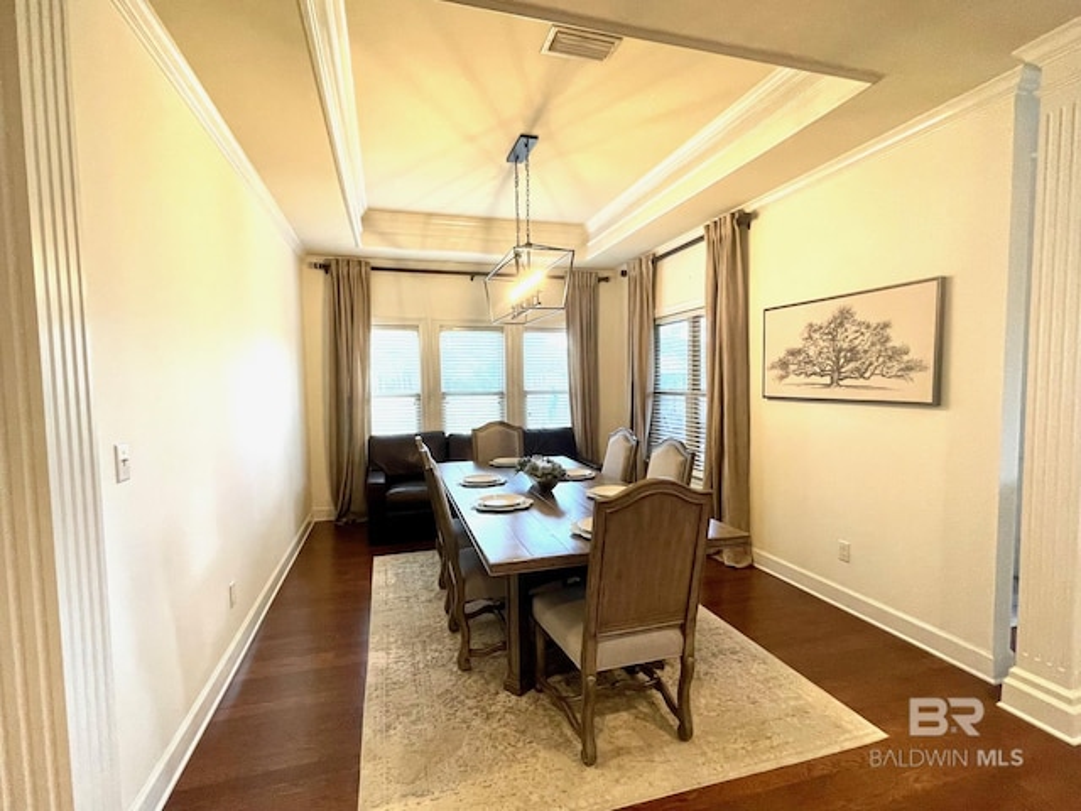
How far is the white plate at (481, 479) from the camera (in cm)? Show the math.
Edges: (461, 482), (506, 480)
True span ≈ 29.9 cm
Apparent span = sqrt((506 - 461)^2 + (482 - 480)^2) = 45 px
Focal length ≈ 510 px
Depth = focal length * true span / apparent span = 510 * 29.9 / 45 = 338.9 cm
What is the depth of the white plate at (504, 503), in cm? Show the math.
Edges: (475, 504), (533, 502)
True span ≈ 30.8 cm
Apparent span = sqrt((533 - 475)^2 + (504 - 502)^2) = 58 px
Depth = focal length * true span / apparent span = 510 * 30.8 / 58 = 270.8 cm
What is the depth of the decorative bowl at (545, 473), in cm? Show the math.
Edges: (520, 459), (552, 491)
True span ≈ 26.1 cm
Apparent span = sqrt((552 - 520)^2 + (491 - 459)^2) = 45 px
Depth = focal length * true span / apparent span = 510 * 26.1 / 45 = 295.8 cm
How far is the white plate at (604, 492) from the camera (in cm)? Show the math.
Edges: (586, 492), (627, 486)
True span ≈ 24.2 cm
Apparent span = sqrt((627 - 586)^2 + (492 - 486)^2) = 41 px
Depth = focal length * true span / apparent span = 510 * 24.2 / 41 = 301.0 cm
